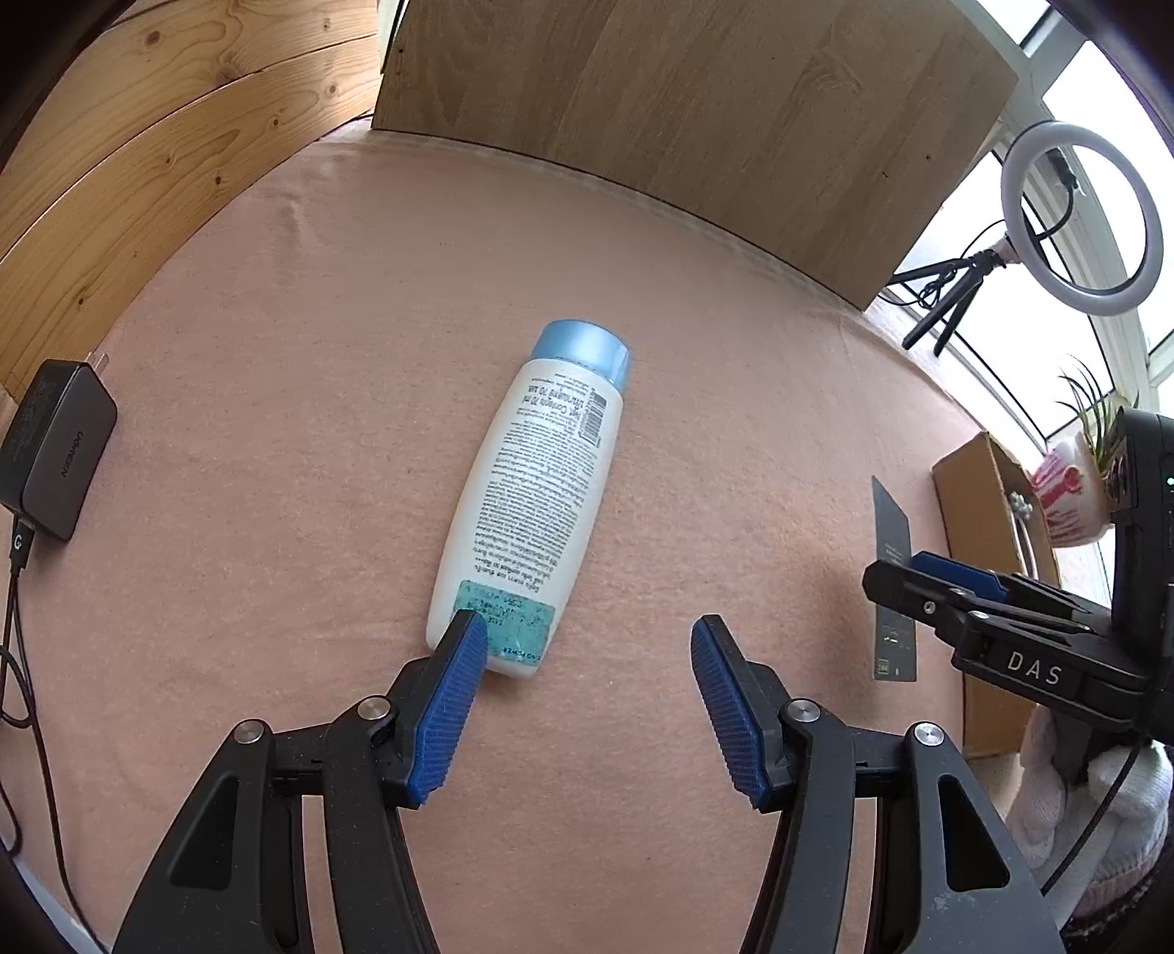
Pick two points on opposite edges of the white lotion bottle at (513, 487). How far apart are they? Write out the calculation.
Physical span ≈ 4.5 cm
Edges: (469, 472), (596, 515)
Span in the image = √((596 - 469)² + (515 - 472)²) = 134 px
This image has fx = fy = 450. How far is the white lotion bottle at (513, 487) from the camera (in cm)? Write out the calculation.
Depth = focal length · physical span / span in the image = 450 · 4.5 / 134 = 15.1 cm
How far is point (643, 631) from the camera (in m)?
0.164
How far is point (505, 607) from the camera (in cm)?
12.9
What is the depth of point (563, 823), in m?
0.123
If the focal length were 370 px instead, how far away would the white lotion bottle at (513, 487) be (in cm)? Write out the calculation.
Depth = focal length · physical span / span in the image = 370 · 4.5 / 134 = 12.4 cm
